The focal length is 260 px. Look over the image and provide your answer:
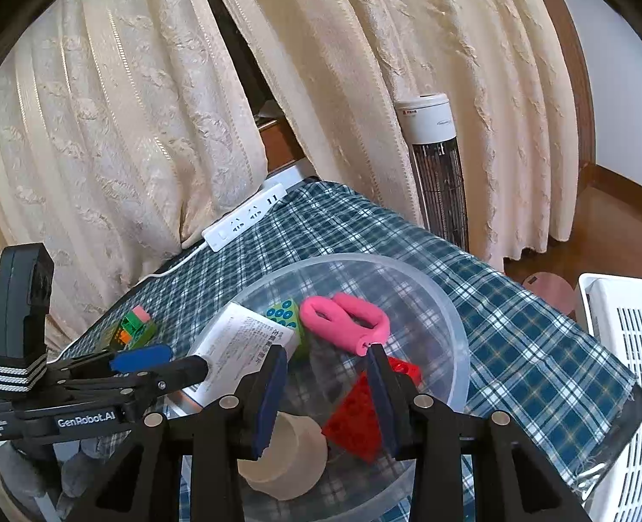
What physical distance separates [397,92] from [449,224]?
13.89 inches

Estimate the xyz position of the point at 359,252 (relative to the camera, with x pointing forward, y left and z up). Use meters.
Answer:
(0.287, -0.042, 0.010)

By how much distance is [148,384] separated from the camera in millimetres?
110

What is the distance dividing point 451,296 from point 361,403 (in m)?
0.112

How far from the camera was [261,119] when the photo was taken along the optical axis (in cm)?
54.1

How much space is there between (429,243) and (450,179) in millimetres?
395

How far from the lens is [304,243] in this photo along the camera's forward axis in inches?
14.07

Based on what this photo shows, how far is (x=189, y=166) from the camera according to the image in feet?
1.625

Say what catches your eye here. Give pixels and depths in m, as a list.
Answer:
- green brick (286,314): 0.231 m
- red brick (359,414): 0.127 m
- beige cup (284,461): 0.113 m

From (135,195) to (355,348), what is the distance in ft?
1.625

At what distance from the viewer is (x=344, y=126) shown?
0.499m

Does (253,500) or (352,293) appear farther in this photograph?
(352,293)

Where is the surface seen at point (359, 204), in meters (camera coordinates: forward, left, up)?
(0.387, -0.058, 0.086)

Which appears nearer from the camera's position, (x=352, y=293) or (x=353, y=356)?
(x=353, y=356)

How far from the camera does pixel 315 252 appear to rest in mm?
318

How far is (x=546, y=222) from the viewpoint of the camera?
2.755ft

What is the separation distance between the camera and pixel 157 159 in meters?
0.433

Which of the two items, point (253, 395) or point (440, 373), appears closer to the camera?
point (253, 395)
